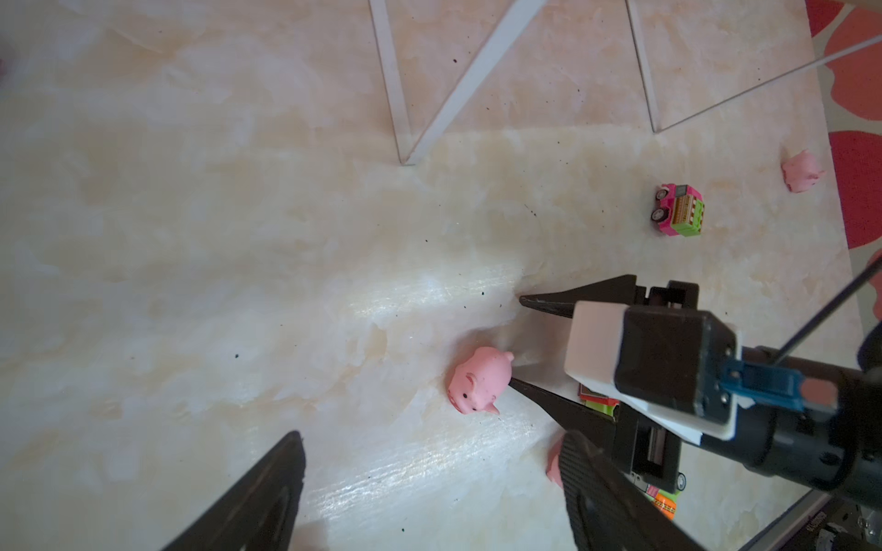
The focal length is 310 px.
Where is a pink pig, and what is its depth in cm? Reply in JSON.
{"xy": [482, 375], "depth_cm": 20.3}
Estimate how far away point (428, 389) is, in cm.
21.5
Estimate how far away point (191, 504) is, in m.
0.163
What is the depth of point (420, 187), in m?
0.225
